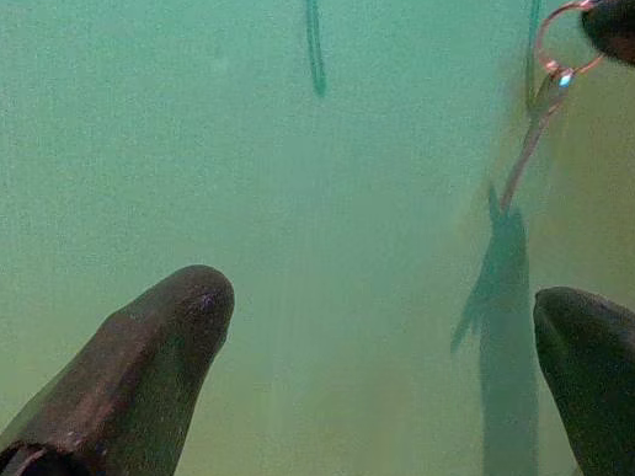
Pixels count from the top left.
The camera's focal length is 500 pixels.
Q1. Estimate the camera's range to point column 201, row 284.
A: 9.2 cm B: 2.0 cm C: 3.3 cm D: 5.5 cm
A1. A

Q2. Estimate the camera's range to point column 345, row 164.
A: 13.3 cm B: 32.3 cm C: 20.7 cm
A2. C

Q3. Estimate the camera's range to point column 3, row 276.
A: 33.7 cm B: 16.6 cm C: 68.2 cm
A3. B

Q4. Estimate the camera's range to point column 454, row 385.
A: 56.1 cm B: 28.0 cm
A4. B

